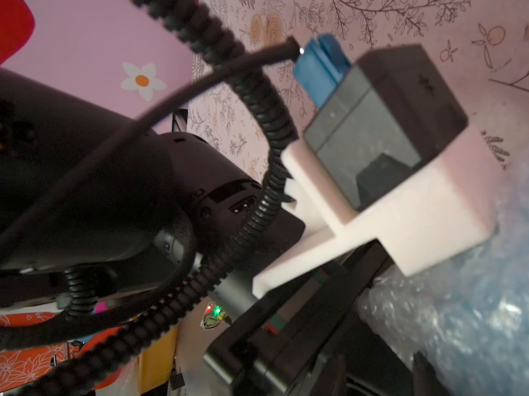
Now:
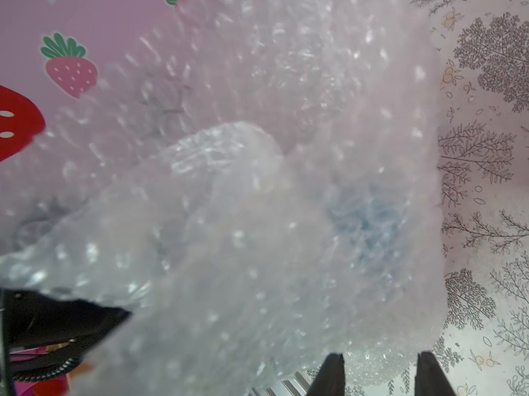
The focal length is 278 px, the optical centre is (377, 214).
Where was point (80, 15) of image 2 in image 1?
out of view
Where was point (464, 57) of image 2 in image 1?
out of view
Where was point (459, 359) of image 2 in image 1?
out of view
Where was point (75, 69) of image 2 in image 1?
out of view
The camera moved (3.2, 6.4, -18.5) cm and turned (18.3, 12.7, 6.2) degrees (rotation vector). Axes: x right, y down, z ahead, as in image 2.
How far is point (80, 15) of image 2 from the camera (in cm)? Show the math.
In image 1: out of view, so can't triangulate
Depth ≈ 48.3 cm
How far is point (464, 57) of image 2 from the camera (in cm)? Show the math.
In image 1: out of view, so can't triangulate
Depth ≈ 29.3 cm
